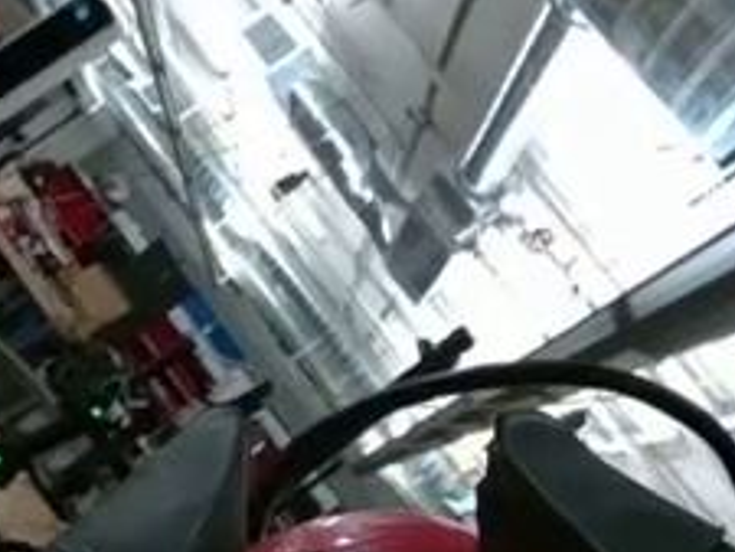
So how far away from us is point column 442, row 96 in this picture?
A. 2.79 metres B. 8.54 metres C. 4.88 metres D. 1.59 metres
Answer: C
What is the depth value of point column 628, row 194?
A. 0.87 metres B. 3.90 metres C. 8.29 metres D. 1.84 metres
Answer: B
Estimate the distance from the camera to point column 321, row 60.
A. 5.59 metres B. 2.59 metres
Answer: A
Which one's further back, point column 269, row 324 or point column 684, row 318?
A. point column 684, row 318 B. point column 269, row 324
Answer: B
Any idea how far point column 269, row 324 is from point column 556, row 527?
A. 10.75 metres B. 1.51 metres C. 5.59 metres D. 2.91 metres
Answer: C
Find the depth of point column 556, row 527.
A. 0.13 metres B. 0.05 metres C. 0.08 metres
Answer: C
